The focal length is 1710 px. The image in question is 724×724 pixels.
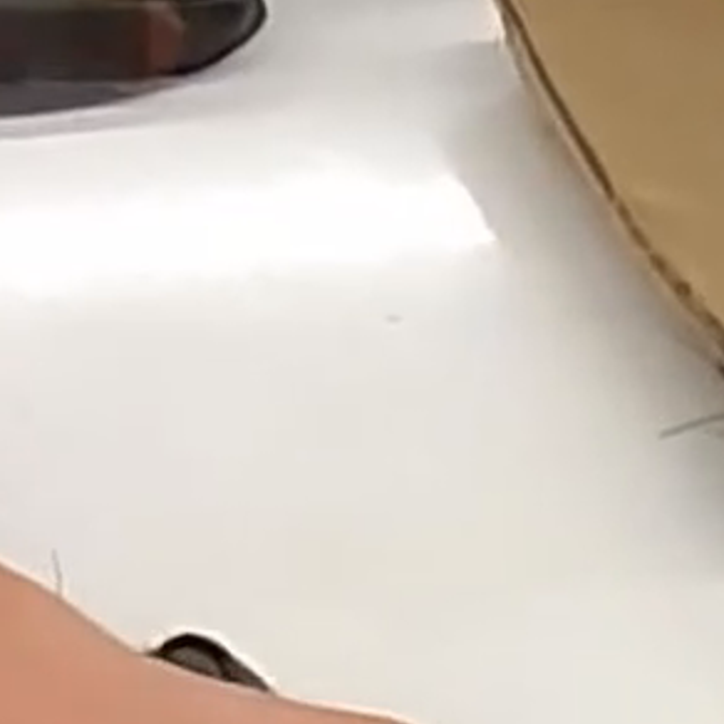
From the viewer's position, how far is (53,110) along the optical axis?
479 millimetres

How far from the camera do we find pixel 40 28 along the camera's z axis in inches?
18.69

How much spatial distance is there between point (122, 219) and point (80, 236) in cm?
1.3

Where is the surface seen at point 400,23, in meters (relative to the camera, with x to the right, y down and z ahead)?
(0.011, -0.104, 0.529)

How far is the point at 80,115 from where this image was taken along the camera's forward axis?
0.48m

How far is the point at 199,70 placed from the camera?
0.50 m

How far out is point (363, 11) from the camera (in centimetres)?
53.1

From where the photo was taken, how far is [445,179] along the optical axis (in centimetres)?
49.2

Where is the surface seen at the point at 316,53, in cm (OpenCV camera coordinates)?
(-1.4, -9.3, 51.9)

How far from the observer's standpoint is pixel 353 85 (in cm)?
51.1

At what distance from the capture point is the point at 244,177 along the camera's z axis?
0.49 m

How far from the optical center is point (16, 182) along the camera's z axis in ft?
1.55

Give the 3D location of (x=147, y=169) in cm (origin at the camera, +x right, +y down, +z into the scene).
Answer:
(-6.1, -5.5, 48.3)
